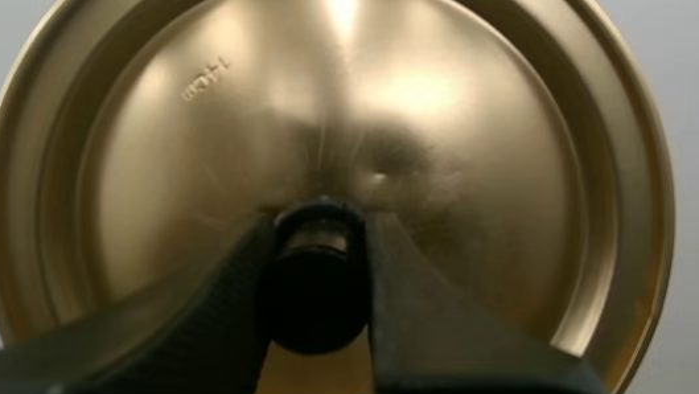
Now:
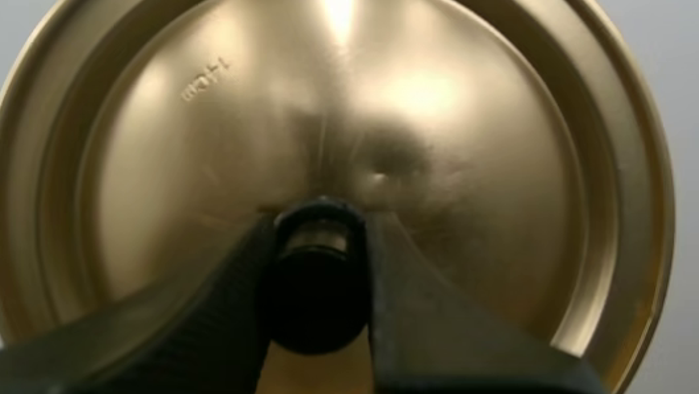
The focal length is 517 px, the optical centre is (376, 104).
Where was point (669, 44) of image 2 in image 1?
[668, 64]
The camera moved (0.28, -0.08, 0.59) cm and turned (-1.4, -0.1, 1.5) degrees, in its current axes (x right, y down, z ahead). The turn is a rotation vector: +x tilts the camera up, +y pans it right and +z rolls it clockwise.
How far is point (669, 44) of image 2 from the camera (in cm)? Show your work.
Match in image 1: (668, 64)
Lens distortion: small
With the camera's turn undone = (668, 64) rotated by (1.4, 0.1, -1.5) degrees = (669, 44)
Parallax in x = 669 - 669 = 0 px, too small to triangulate
Estimated depth ≈ 34.2 cm
